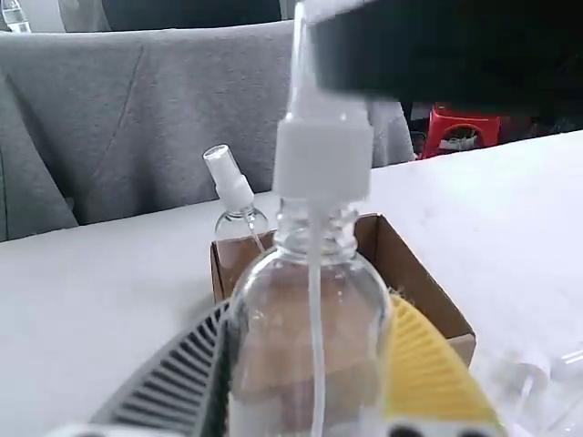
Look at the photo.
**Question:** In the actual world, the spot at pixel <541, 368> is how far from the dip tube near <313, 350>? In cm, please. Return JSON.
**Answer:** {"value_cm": 26.6}

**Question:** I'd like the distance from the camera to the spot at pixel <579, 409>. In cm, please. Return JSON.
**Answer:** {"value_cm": 27.2}

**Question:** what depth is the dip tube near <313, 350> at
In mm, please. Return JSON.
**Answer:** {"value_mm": 105}

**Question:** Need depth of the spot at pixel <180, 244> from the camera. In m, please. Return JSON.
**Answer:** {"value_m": 0.459}

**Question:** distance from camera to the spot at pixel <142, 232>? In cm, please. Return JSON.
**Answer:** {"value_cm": 48.5}

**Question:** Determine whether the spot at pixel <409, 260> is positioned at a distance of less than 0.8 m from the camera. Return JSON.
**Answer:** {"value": true}

